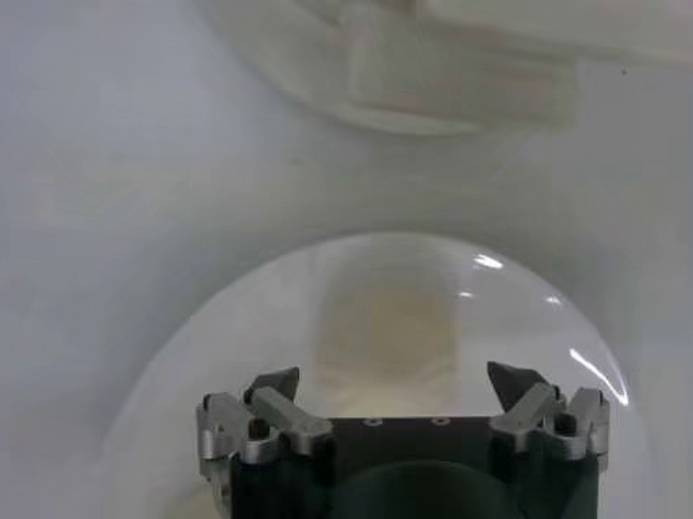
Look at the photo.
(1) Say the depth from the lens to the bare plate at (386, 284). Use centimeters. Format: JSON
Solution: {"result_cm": 26.5}
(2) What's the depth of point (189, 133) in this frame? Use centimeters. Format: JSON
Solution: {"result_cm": 27.2}
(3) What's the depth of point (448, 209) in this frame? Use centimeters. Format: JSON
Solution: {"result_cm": 28.4}
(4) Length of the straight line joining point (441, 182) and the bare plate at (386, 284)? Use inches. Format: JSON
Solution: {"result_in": 2.9}
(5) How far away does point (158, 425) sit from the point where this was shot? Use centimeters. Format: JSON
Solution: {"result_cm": 24.4}
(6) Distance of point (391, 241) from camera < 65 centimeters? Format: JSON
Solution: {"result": true}
